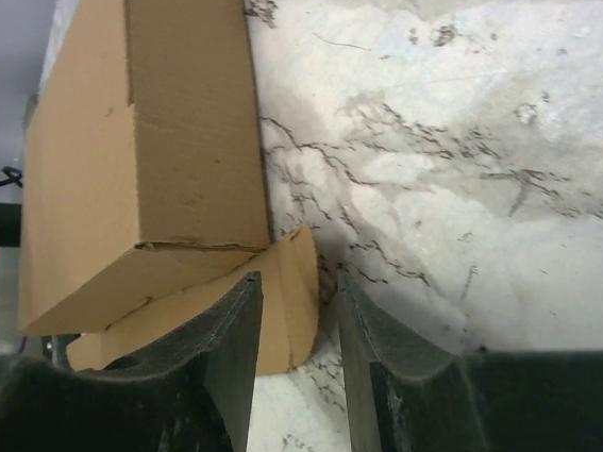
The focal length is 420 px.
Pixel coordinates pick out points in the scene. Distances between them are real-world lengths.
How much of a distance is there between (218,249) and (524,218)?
120 mm

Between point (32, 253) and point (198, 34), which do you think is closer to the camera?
point (198, 34)

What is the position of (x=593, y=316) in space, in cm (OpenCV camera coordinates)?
(7.4, 2.3, 10.2)

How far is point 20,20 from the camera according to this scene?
2.182ft

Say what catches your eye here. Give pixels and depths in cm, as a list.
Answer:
- raised side wall (173, 107): 18.3 cm

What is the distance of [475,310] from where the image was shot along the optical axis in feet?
0.413

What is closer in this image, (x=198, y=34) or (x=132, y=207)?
(x=132, y=207)

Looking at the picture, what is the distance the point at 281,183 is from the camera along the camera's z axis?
20.1 centimetres

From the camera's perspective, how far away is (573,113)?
0.108m

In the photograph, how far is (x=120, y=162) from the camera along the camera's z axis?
0.584 feet

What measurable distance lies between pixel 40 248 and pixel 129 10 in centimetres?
18.9

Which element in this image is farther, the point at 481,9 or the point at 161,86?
the point at 161,86

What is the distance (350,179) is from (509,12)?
0.253 ft

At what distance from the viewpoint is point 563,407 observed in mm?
29

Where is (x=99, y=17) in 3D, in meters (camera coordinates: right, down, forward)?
(-0.105, -0.108, 0.217)

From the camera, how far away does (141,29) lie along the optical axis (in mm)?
186

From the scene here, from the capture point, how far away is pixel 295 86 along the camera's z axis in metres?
0.197

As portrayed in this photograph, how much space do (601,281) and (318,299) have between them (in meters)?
0.101
